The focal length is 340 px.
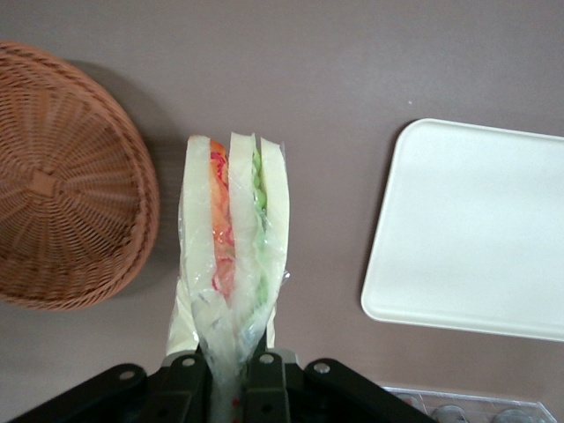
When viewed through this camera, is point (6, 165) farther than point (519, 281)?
No

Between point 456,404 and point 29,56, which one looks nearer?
point 29,56

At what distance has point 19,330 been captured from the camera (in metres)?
0.49

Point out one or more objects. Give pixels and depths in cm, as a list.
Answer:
- sandwich (232, 238): 13.6 cm

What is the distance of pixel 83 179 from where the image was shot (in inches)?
15.69

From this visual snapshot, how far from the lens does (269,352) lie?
12.0 cm

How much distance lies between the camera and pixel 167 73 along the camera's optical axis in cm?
37.9

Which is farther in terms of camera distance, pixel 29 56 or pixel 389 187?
pixel 389 187

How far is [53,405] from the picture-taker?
9.3 centimetres

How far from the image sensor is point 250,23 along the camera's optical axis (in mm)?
364

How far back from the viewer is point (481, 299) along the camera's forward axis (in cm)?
46.5

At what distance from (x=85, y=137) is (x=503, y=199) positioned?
0.50m

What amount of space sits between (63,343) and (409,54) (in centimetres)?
59.5

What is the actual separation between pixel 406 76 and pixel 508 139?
14.5 centimetres

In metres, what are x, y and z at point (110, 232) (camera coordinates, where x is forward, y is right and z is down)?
(0.421, -0.215, 0.020)

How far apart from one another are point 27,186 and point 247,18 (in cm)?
31.9

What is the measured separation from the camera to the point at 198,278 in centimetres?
12.8

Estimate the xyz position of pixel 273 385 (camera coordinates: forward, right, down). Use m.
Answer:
(0.098, -0.003, 0.049)
